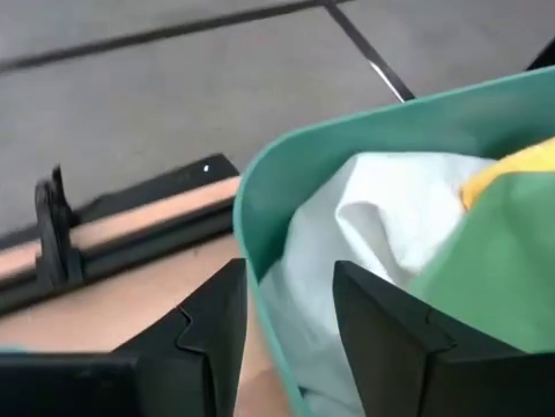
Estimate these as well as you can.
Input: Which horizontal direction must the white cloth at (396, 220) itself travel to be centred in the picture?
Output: left
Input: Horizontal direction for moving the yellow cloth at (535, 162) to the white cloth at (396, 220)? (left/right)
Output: left
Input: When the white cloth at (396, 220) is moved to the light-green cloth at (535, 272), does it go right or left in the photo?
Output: right
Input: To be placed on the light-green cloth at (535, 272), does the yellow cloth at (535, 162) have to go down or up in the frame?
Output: down
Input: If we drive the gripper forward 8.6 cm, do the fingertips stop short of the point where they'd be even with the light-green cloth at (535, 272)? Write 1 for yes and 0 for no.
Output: 0
